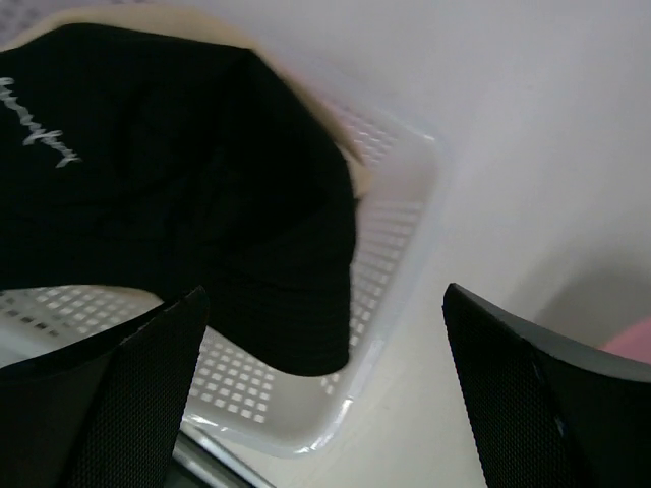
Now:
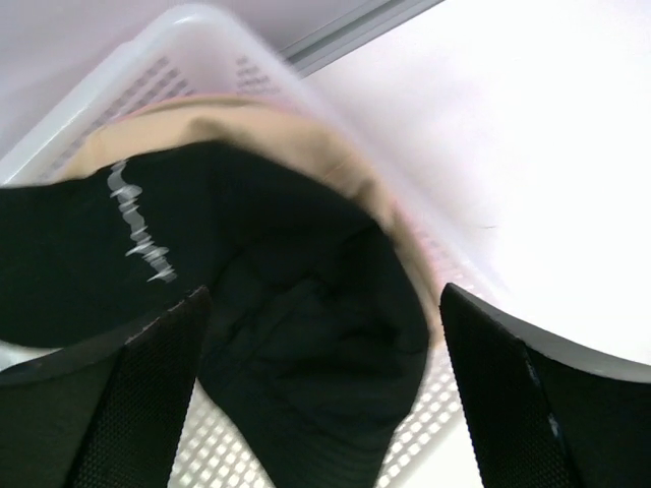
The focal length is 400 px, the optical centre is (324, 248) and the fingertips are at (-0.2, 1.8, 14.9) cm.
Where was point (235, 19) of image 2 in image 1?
out of view
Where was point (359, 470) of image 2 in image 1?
[332, 310]
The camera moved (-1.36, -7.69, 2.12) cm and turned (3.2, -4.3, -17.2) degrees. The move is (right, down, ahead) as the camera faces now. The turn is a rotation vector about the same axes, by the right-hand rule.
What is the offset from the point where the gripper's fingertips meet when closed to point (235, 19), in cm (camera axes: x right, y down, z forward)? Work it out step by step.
In image 1: out of view, so can't triangulate
Depth ≈ 27.1 cm
Right of the camera = (x - centre x) · depth / focal length = (235 - 324) · 27.1 / 400 = -6.0 cm
Down from the camera = (y - centre y) · depth / focal length = (19 - 248) · 27.1 / 400 = -15.5 cm
From the fingertips = (right, down, depth) - fingertips = (-6.0, -15.5, 27.1) - (-0.2, 1.8, 14.9) = (-5.8, -17.3, 12.2) cm
Between the fingers? no
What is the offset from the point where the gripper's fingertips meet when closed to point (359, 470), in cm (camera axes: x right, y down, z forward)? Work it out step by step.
In image 1: (332, 310)
Lens distortion: small
Without the rotation = (332, 310) rotated by (-3.2, 4.3, 17.2) degrees = (340, 337)
Parallax in y = 337 - 470 = -133 px
Pixels from centre = 337 - 248 = 89 px
Depth = (focal length · move down - pixels from centre · move ahead) / parallax = (400 · (-7.69) - 89 · 2.12) / (-133) = (-3076 - 188.68) / (-133) = -3264.68 / (-133) = 24.5 cm
Right of the camera ≈ 2.2 cm
Down from the camera ≈ 13.7 cm
From the fingertips = (right, down, depth) - fingertips = (2.2, 13.7, 24.5) - (-0.2, 1.8, 14.9) = (2.4, 11.9, 9.6) cm
Between the fingers? no
